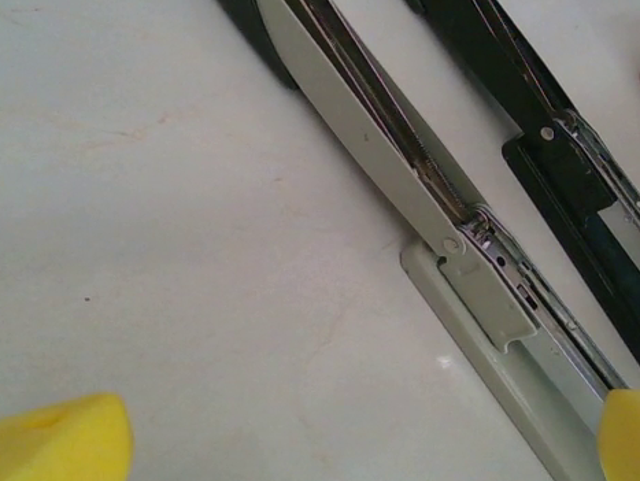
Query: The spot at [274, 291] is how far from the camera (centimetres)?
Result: roughly 17.4 cm
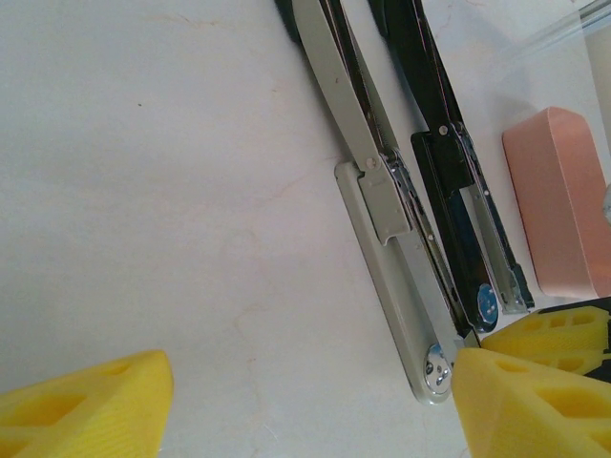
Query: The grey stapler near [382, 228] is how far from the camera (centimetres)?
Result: roughly 20.6 cm
